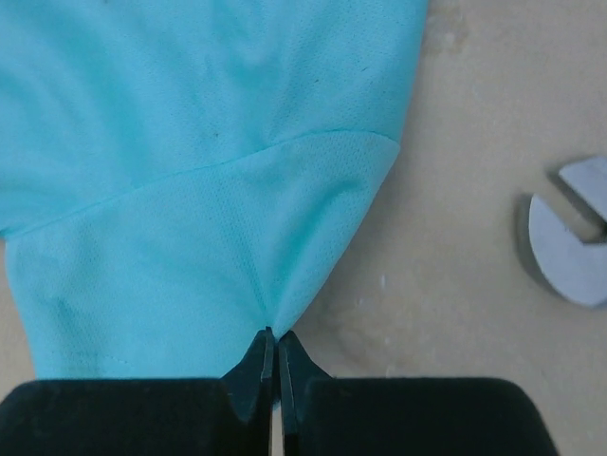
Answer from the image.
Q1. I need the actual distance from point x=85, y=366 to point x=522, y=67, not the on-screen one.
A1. 22.3 cm

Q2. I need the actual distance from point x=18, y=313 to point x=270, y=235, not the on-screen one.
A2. 13.2 cm

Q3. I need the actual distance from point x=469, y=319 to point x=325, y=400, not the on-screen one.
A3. 15.5 cm

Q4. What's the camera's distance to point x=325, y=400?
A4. 3.4 cm

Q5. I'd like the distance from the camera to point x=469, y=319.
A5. 17.2 cm

